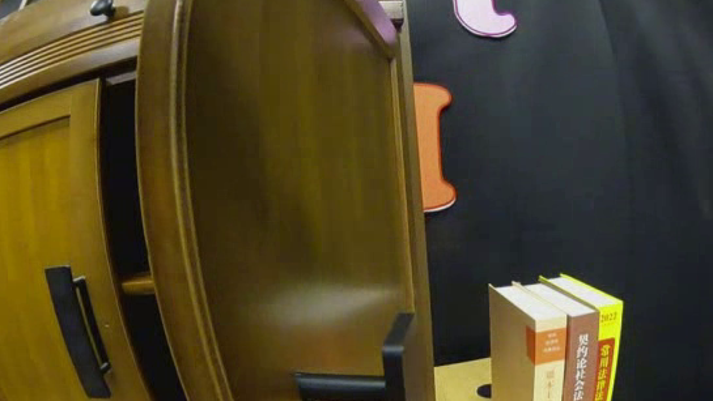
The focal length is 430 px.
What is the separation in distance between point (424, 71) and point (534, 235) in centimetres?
53.1

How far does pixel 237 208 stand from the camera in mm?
134

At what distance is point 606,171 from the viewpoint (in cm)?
98.2

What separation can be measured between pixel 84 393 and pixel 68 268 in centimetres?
18.6

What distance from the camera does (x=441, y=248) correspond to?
0.954m

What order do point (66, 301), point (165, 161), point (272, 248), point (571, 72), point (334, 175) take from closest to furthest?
point (165, 161)
point (272, 248)
point (334, 175)
point (66, 301)
point (571, 72)

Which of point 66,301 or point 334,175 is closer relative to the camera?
point 334,175

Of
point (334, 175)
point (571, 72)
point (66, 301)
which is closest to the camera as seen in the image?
point (334, 175)

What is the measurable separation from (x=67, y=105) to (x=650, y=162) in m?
1.226

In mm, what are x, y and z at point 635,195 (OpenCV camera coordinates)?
(767, -45, 984)

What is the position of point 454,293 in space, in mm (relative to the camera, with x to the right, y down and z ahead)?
(234, 251, 959)

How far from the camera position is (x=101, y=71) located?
348mm

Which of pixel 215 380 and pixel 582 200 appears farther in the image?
pixel 582 200

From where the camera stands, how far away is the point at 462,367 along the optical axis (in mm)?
866

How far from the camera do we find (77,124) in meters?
0.347

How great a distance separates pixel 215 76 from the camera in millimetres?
124

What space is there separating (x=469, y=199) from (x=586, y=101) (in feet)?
1.542

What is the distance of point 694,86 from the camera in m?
0.771

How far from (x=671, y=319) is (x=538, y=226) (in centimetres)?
47.6

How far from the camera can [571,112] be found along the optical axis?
3.215 feet

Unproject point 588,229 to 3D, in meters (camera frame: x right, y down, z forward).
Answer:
(0.603, 0.069, 0.976)

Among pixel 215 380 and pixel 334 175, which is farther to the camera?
pixel 334 175

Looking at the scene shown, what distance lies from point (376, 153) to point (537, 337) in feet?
1.107
